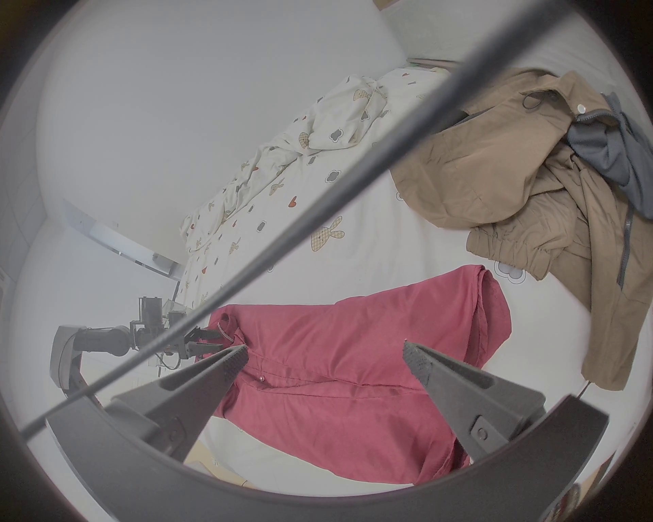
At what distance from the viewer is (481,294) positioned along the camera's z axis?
12.1 cm

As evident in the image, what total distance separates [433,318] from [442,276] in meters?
0.049

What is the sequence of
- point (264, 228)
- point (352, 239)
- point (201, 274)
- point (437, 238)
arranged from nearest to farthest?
1. point (437, 238)
2. point (352, 239)
3. point (264, 228)
4. point (201, 274)

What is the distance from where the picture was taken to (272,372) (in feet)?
0.901

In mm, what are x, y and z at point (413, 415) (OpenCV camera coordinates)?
(84, 146, 124)

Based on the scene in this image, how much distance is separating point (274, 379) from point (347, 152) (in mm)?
556

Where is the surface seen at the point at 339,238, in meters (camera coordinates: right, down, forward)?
(0.026, -0.045, 0.323)

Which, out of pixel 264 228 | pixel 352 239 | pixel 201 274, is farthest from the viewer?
pixel 201 274

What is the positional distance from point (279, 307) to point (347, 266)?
14.3cm

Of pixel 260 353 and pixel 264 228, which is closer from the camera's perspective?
pixel 260 353

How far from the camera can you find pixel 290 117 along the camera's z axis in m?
0.821

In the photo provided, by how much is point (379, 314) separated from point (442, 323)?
2.70 inches

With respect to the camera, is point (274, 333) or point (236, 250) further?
point (236, 250)

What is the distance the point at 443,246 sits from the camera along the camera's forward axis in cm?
20.3

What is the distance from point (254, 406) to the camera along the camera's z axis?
0.798ft

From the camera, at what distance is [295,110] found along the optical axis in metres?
0.789

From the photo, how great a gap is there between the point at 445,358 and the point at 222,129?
1325mm

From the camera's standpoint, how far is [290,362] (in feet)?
0.817

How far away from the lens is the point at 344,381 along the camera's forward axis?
180mm

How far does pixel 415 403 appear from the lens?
12.7cm

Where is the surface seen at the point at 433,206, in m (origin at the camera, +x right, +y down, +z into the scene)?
(0.148, -0.077, 0.213)

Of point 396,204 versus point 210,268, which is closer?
point 396,204

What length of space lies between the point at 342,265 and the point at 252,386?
0.274 m
